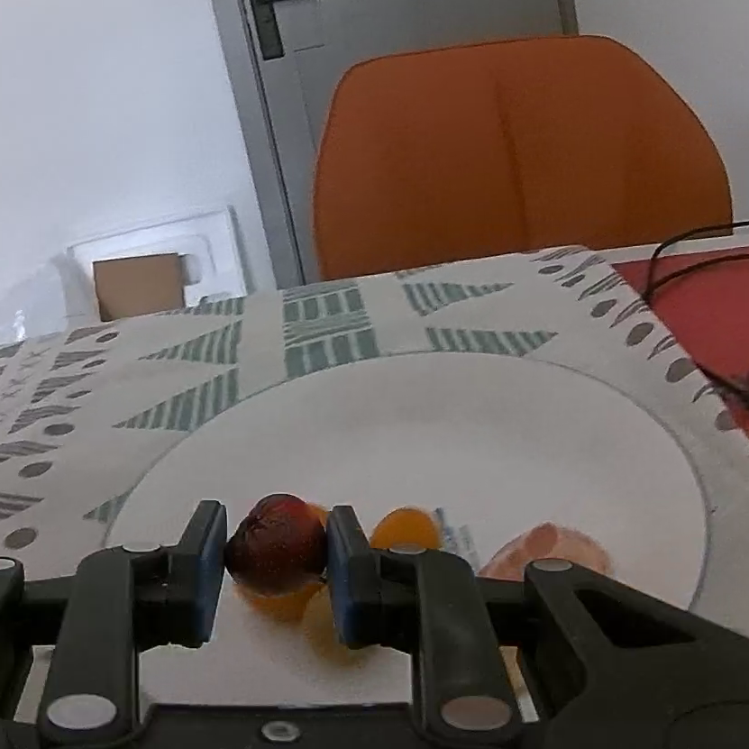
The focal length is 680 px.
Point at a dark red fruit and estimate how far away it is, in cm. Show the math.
Location: (278, 544)
Opposite edges: (242, 585), (315, 513)
Apparent span = √((315 - 242)² + (585 - 513)²) = 103 px
Real span ≈ 1.9 cm
Distance from the camera = focal length · real span / apparent span = 680 · 1.9 / 103 = 12.5 cm
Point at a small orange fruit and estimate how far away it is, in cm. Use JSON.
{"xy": [408, 525], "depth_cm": 22.7}
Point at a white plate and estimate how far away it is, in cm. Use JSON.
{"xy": [498, 443], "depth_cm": 26.9}
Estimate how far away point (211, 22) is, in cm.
151.1
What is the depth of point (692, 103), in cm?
102.1
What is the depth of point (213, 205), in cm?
171.9
